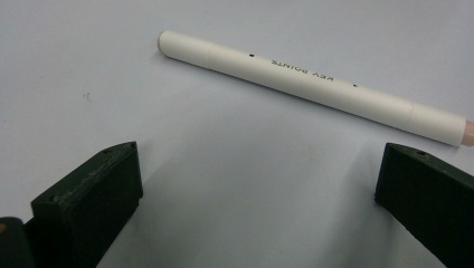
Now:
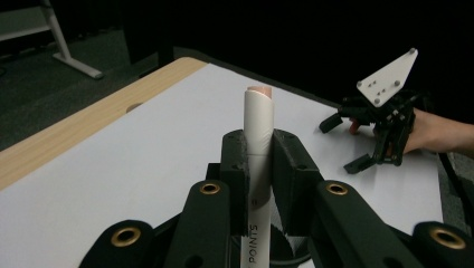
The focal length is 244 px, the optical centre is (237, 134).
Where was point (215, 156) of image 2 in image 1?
out of view
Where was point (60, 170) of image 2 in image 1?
out of view
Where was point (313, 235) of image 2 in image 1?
on the gripper
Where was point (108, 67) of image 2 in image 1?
out of view
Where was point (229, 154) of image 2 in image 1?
on the gripper
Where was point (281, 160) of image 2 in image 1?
on the gripper
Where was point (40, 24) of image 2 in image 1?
out of view
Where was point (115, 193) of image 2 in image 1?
out of view
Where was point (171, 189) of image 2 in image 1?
out of view
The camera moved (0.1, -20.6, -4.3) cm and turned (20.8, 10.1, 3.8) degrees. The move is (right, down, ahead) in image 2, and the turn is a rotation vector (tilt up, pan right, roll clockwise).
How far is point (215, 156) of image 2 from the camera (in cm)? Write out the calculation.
Same point in image 1: out of view, so can't triangulate
Depth by eye ≈ 38.1 cm
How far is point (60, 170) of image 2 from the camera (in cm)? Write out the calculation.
Same point in image 1: out of view, so can't triangulate
Depth by eye ≈ 33.9 cm
